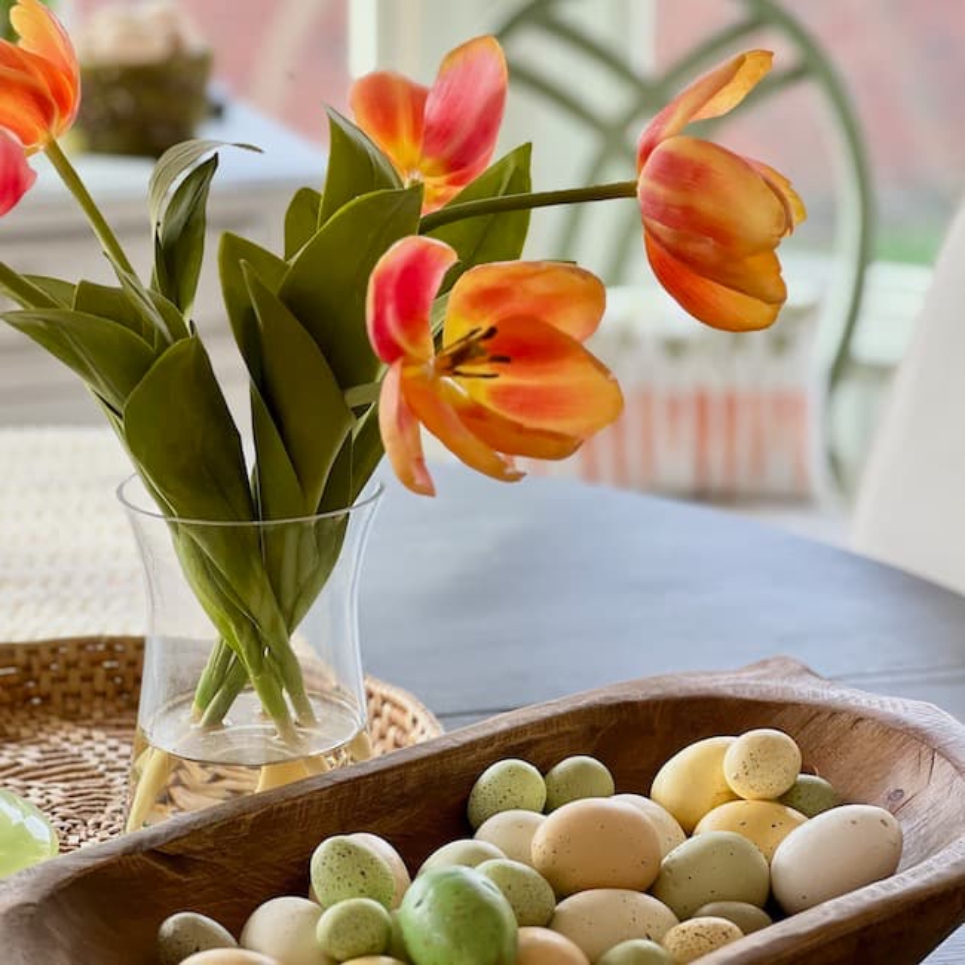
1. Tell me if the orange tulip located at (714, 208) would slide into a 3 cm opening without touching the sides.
No.
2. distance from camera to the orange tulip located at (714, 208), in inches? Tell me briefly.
The camera is separated from the orange tulip located at (714, 208) by 44.4 in.
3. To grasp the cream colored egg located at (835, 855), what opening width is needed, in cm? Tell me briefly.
The physical width of the cream colored egg located at (835, 855) comes out to 3.5 cm.
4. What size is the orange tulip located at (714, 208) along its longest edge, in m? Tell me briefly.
The maximum extent of the orange tulip located at (714, 208) is roughly 0.106 m.
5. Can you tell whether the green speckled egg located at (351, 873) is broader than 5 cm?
No.
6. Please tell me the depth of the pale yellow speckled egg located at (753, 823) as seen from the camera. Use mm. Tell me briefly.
The pale yellow speckled egg located at (753, 823) lies at roughly 1218 mm from the camera.
